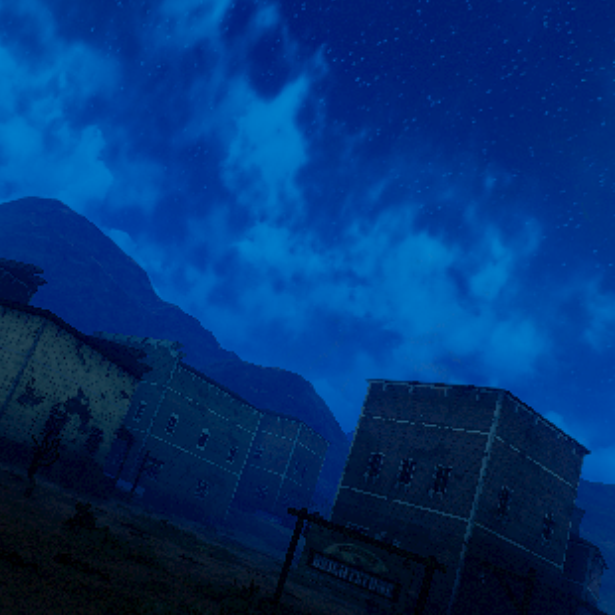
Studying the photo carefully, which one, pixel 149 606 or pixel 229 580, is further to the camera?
pixel 229 580

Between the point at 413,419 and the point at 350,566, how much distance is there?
2031 cm

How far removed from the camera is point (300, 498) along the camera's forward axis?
71.5 m

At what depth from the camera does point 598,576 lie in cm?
4237

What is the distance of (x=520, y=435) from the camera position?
32186 mm

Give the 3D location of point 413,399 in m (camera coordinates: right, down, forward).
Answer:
(5.41, 4.83, 34.59)

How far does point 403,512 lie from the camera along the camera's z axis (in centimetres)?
3181

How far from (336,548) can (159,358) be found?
41313 millimetres

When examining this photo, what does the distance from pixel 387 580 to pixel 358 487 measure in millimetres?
20814

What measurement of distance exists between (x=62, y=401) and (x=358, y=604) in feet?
58.0

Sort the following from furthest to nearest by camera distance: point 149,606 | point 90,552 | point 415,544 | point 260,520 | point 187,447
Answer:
point 260,520
point 187,447
point 415,544
point 90,552
point 149,606

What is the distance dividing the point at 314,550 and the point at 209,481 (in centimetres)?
4313

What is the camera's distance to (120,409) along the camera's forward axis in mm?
38003

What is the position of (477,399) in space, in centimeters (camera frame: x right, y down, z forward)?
(792, 439, 3194)

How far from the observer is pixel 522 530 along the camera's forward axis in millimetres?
31927

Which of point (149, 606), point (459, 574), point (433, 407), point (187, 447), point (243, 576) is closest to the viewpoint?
point (149, 606)

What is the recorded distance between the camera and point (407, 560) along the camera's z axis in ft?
45.8

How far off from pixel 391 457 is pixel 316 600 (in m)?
13.2

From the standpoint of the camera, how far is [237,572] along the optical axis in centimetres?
2007

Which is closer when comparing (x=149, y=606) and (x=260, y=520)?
(x=149, y=606)

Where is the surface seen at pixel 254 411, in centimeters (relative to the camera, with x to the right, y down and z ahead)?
(-504, 975, 5951)

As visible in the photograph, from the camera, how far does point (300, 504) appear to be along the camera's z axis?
7431 centimetres

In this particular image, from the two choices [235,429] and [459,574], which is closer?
[459,574]
